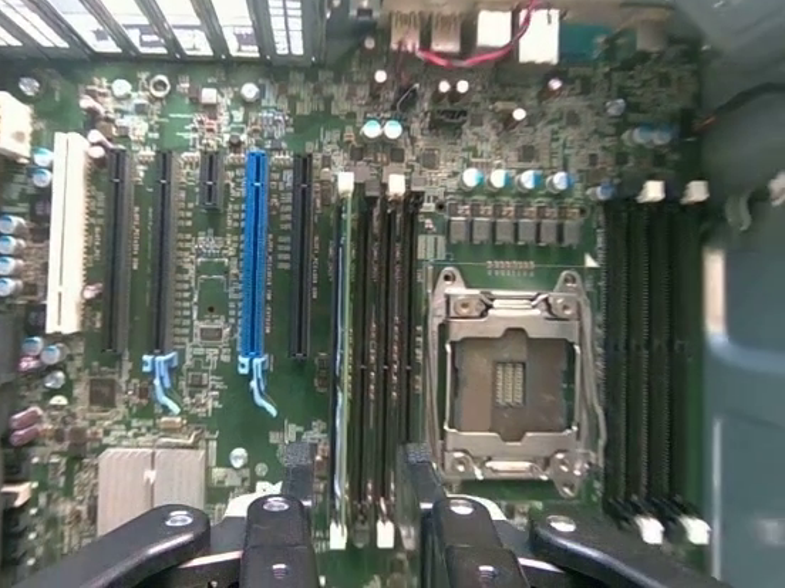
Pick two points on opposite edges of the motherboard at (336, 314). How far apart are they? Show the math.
True span ≈ 30.8 cm
Endpoints: (26, 328), (697, 298)
Apparent span = √((697 − 26)² + (328 − 298)²) = 672 px
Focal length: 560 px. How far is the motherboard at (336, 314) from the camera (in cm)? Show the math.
Depth = focal length × true span ÷ apparent span = 560 × 30.8 ÷ 672 = 25.7 cm
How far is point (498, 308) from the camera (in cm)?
25.3
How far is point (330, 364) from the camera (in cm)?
25.4
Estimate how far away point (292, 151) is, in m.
0.258
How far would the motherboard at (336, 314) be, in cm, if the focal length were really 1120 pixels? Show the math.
Depth = focal length × true span ÷ apparent span = 1120 × 30.8 ÷ 672 = 51.3 cm
